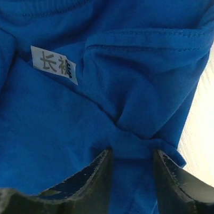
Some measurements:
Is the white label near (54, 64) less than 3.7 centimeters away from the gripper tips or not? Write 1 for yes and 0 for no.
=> 0
